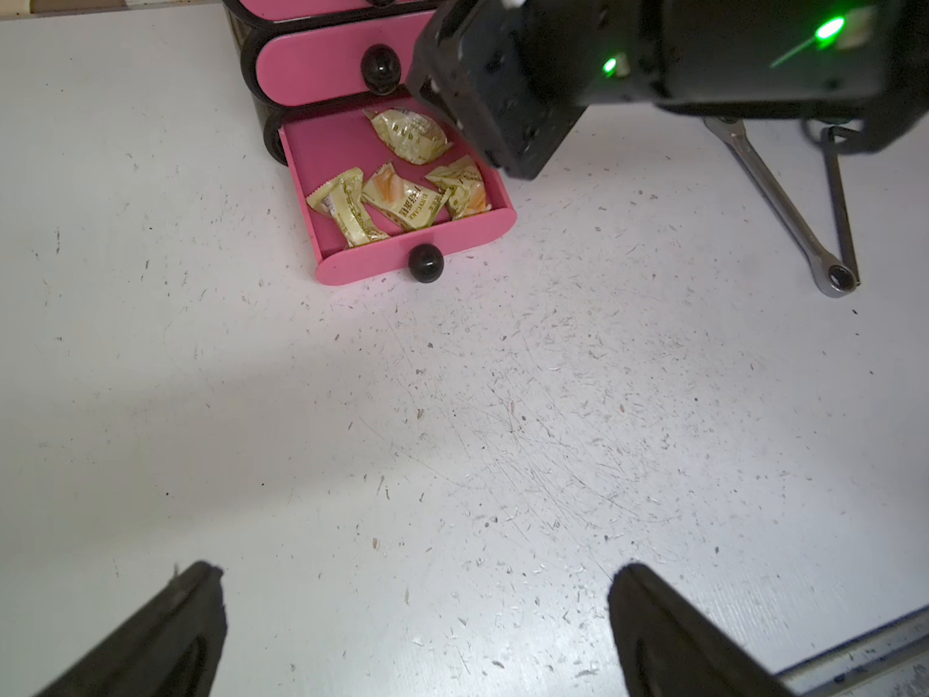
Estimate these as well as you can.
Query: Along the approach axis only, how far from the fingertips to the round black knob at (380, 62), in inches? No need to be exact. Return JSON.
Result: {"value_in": 12}
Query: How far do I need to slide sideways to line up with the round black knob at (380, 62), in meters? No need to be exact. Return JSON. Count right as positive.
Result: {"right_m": -0.03}
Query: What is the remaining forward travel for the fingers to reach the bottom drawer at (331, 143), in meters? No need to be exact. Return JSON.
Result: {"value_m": 0.36}
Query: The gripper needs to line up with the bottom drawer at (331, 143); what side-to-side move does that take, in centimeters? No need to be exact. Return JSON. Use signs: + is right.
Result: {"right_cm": -8}
